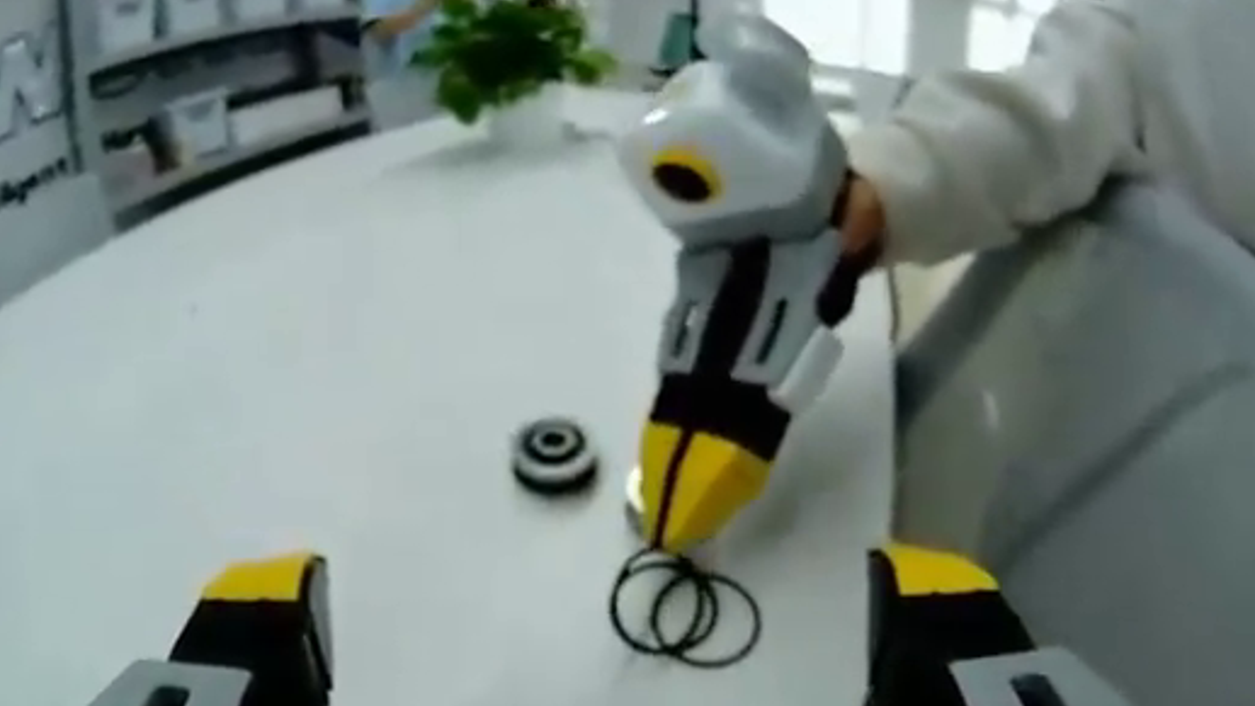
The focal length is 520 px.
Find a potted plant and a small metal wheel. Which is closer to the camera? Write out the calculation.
Potted plant: pixel (506, 52), depth ≈ 77.1 cm
Small metal wheel: pixel (557, 454), depth ≈ 23.5 cm
Depths: 23.5 < 77.1
Closer: small metal wheel
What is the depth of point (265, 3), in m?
1.576
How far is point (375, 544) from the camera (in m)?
0.207
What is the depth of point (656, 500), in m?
0.186
